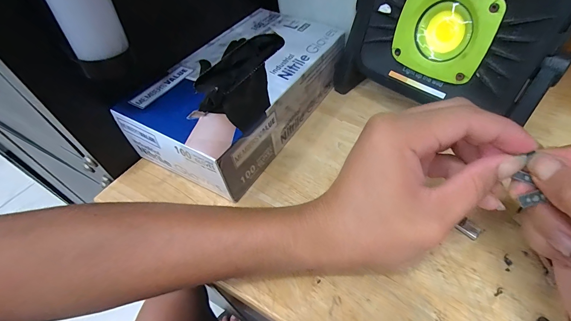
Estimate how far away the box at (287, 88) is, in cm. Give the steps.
Endpoints: (150, 161), (343, 31)
Actual size: about 24.7 cm
Size in the image = sqrt((343 - 150)^2 + (161 - 31)^2) = 233 px
Focal length: about 290 px
Distance from the camera = focal length * actual size / size in the image = 290 * 24.7 / 233 = 30.7 cm
